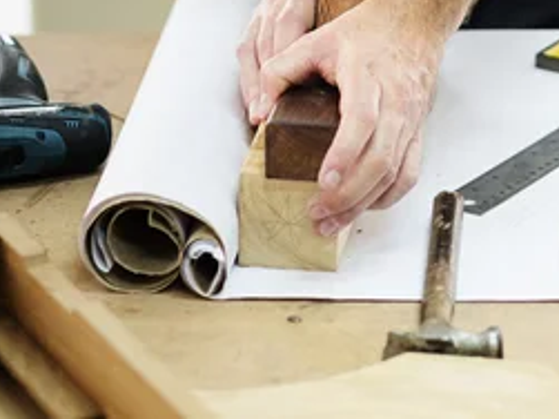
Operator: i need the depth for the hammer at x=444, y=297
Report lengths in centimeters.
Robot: About 196.5 cm.
